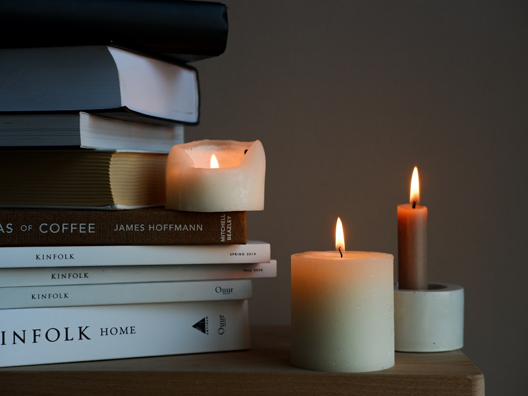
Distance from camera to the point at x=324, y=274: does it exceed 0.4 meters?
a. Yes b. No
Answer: a
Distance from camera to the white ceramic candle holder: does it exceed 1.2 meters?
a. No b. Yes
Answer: a
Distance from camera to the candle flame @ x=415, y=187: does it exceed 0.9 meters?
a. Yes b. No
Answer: b
